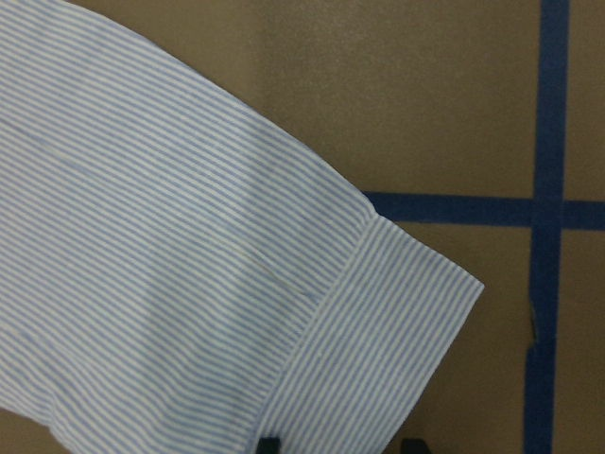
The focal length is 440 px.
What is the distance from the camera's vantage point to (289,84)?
0.16 meters

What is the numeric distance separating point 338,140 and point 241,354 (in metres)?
0.08

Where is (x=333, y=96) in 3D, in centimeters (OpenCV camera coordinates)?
(1.0, -4.6, 15.6)

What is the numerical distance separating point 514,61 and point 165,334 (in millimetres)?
154

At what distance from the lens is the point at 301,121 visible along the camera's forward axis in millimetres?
156

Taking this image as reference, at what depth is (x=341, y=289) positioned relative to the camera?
15.2 centimetres

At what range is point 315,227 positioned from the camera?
154 mm

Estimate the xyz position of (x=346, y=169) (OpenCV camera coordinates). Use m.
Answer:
(0.015, -0.020, 0.154)

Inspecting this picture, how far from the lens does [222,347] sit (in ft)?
0.50

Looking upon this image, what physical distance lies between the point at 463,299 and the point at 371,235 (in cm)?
3.8

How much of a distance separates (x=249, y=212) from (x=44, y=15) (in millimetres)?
109

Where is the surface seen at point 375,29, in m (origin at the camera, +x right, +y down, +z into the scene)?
(0.026, -0.070, 0.155)

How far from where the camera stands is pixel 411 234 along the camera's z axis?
152 mm

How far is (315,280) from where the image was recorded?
153 mm

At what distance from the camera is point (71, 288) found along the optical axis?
0.519 feet

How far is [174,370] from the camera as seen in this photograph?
0.495ft

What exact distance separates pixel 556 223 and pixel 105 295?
0.16 m

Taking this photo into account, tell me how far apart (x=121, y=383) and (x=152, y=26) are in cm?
12.8
